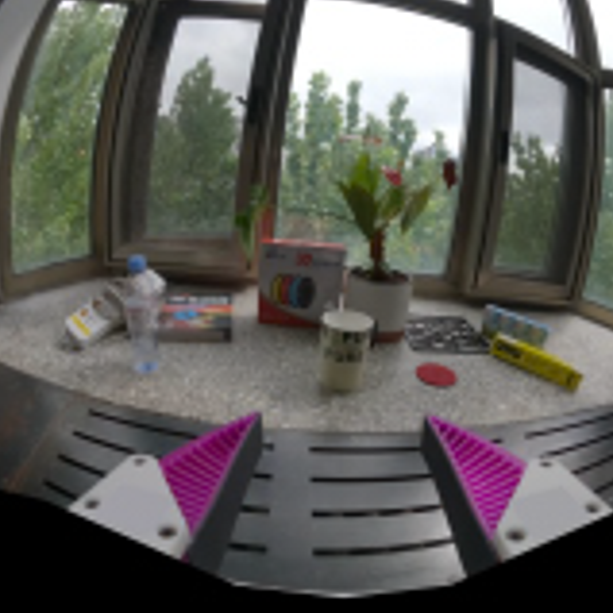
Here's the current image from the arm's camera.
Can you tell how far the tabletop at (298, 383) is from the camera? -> 62.4 centimeters.
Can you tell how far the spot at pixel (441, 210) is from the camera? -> 110.7 centimeters.
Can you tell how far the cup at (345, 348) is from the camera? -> 56.5 centimeters.
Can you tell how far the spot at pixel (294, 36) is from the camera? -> 87.3 centimeters.
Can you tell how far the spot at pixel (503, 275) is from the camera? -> 111.9 centimeters.
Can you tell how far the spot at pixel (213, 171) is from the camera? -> 104.8 centimeters.
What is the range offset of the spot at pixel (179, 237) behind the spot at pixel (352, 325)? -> 55.6 centimeters.
